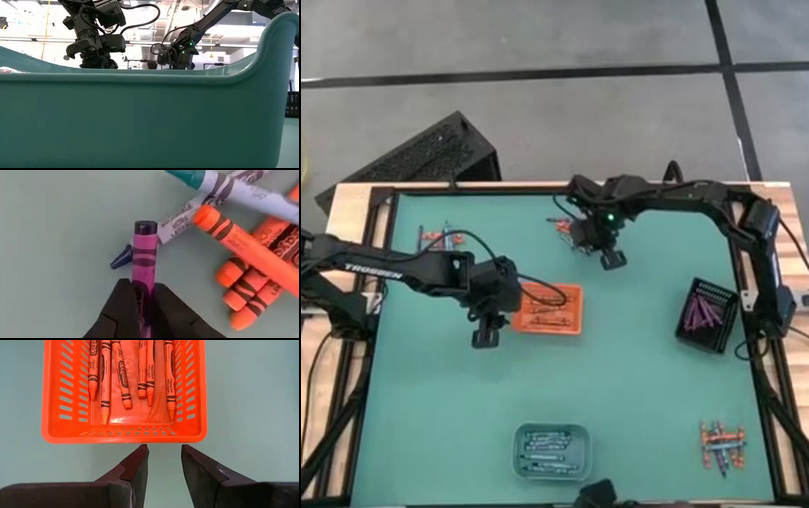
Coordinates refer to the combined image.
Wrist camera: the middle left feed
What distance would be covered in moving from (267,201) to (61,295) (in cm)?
9.4

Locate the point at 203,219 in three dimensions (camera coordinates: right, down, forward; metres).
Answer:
(0.020, -0.013, 0.110)

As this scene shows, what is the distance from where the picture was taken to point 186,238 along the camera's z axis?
123 mm

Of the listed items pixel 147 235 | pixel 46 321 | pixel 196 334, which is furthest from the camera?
pixel 46 321

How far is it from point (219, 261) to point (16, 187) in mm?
95

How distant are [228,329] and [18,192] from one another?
0.114 metres

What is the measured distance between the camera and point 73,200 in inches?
4.58

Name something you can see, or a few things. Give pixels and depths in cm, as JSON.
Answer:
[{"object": "purple crayon", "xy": [144, 252], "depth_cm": 10.2}]

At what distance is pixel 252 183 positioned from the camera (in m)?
0.121

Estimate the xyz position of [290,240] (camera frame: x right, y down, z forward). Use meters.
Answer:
(0.060, -0.006, 0.126)

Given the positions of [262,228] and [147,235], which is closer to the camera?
[147,235]

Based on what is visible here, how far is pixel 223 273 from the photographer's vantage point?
12.6cm

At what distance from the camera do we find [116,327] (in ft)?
0.227

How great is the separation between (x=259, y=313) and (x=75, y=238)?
0.293 feet

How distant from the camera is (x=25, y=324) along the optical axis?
121 mm

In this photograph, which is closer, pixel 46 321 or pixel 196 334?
pixel 196 334

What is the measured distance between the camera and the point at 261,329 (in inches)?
5.49

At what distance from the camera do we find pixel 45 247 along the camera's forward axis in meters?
0.117
